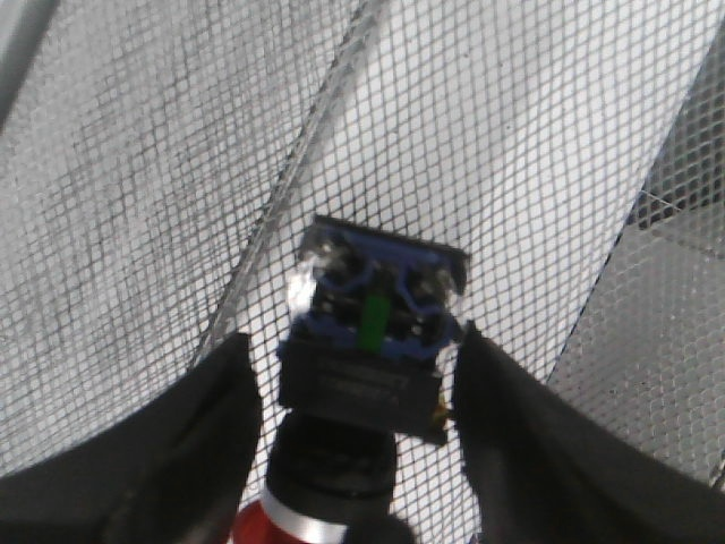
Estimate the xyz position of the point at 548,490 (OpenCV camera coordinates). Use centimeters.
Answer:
(2.6, 3.4, 7.7)

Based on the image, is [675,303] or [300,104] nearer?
[300,104]

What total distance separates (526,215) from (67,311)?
0.19m

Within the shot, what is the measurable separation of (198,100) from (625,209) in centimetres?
18.1

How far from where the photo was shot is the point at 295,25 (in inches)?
8.73

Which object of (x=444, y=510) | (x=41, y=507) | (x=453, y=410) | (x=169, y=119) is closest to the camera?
(x=41, y=507)

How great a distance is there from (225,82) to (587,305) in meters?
0.18

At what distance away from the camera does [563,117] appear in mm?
230

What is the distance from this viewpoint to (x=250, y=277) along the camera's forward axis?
22.8 cm

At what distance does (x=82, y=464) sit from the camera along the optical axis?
0.07 m

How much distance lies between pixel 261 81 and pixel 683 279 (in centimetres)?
19.9

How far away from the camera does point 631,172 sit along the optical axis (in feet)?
0.76

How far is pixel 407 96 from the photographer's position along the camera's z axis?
0.742ft

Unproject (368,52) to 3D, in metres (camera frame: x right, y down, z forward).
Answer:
(0.002, -0.078, 0.224)

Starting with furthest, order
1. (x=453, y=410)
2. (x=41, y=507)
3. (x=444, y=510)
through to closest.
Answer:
(x=444, y=510), (x=453, y=410), (x=41, y=507)

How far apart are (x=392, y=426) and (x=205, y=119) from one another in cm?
15.3

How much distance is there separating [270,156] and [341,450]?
0.14m

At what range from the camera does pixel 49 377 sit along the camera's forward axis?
22.5cm

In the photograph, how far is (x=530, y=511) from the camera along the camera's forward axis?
0.271 ft

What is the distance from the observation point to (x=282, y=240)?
22.8 centimetres

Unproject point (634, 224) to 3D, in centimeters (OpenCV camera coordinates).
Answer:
(11.5, -0.9, 23.7)

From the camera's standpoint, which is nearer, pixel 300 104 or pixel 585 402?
pixel 300 104

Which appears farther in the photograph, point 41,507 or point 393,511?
point 393,511
